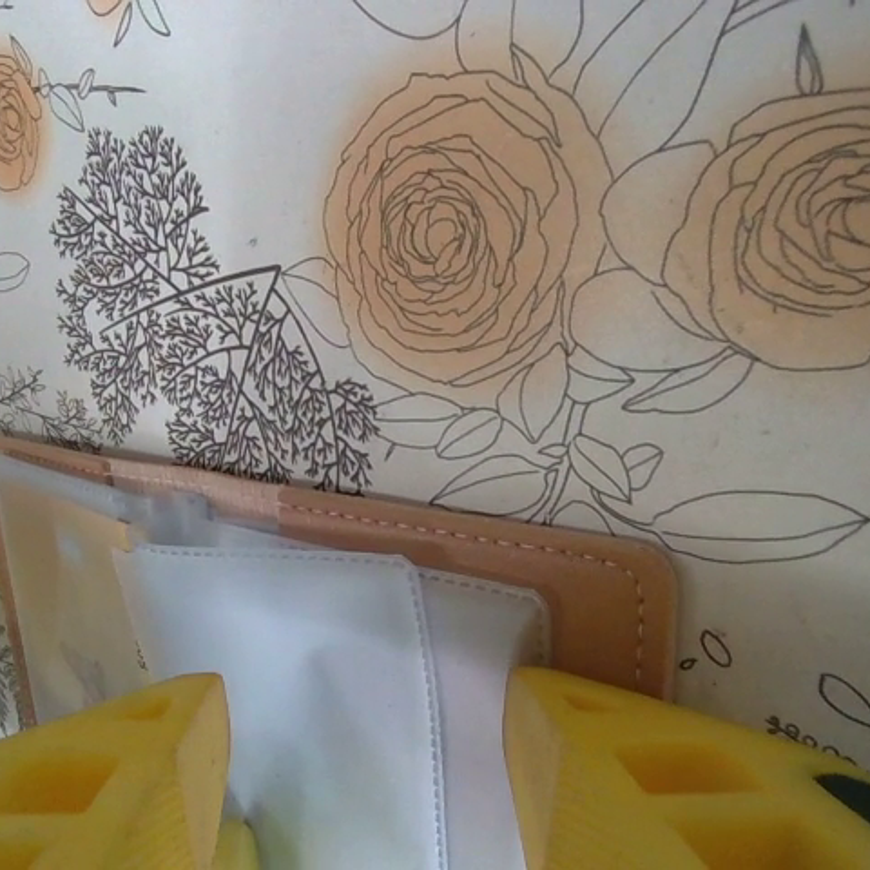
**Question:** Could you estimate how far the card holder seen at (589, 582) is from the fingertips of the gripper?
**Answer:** The card holder seen at (589, 582) is 0.033m away.

